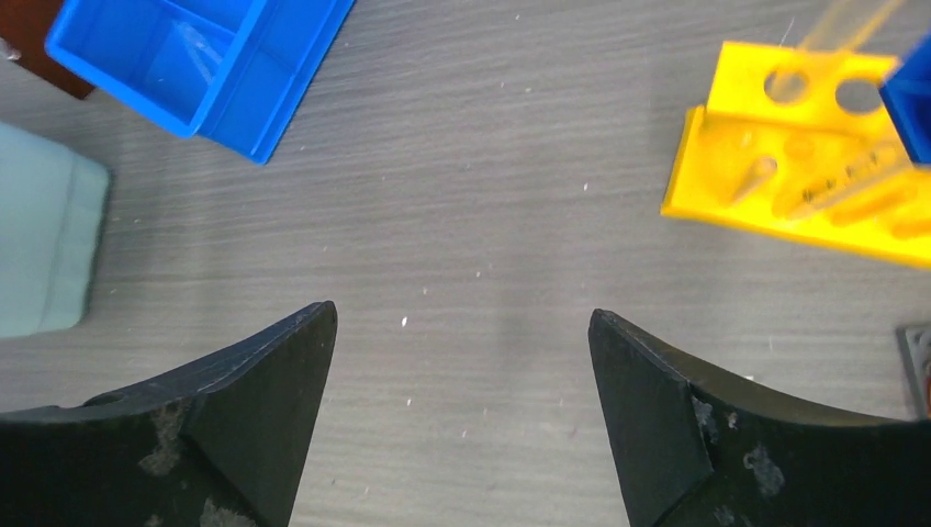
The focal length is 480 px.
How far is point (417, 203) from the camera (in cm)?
38.6
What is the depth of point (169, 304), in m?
0.446
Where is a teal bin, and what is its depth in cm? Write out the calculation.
Location: (53, 181)
Edges: (54, 143), (54, 329)
Size in pixels = 329 - 143 = 186 px
Physical size ≈ 17.4 cm
Depth = focal length · physical size / size in pixels = 480 · 17.4 / 186 = 44.9 cm
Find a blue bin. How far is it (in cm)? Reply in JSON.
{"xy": [208, 99], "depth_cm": 35.0}
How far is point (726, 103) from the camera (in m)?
0.245
